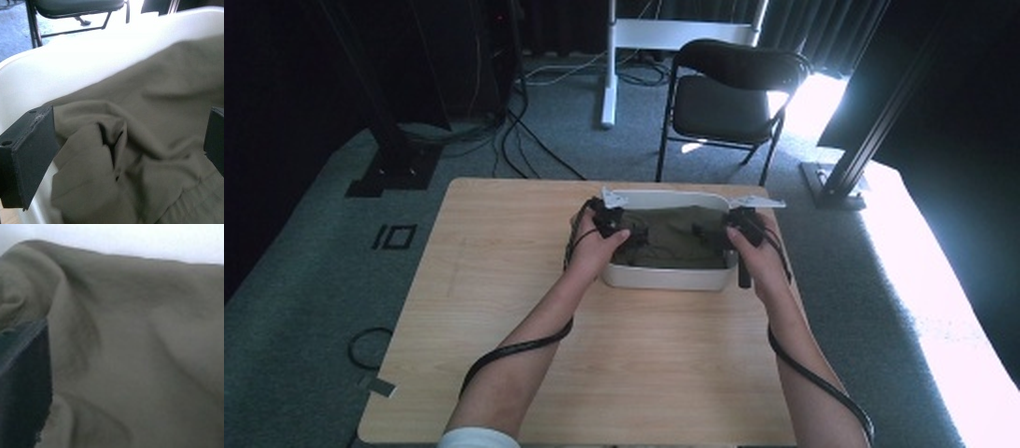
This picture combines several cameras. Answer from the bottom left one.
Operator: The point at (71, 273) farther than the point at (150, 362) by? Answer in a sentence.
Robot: Seen from the camera, the point at (71, 273) lies further off than the point at (150, 362) by about 3.6 centimetres.
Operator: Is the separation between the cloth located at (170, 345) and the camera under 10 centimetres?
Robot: Nope.
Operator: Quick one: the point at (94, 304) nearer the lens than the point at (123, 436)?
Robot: Nope.
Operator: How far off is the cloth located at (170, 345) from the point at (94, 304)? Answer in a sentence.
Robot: The distance of the point at (94, 304) from the cloth located at (170, 345) is about 6.5 centimetres.
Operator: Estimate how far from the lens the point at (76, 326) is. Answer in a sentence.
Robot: The point at (76, 326) appears at a camera distance of 23.3 centimetres.
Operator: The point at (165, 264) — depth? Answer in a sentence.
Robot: The point at (165, 264) has a depth from the camera of 22.7 centimetres.
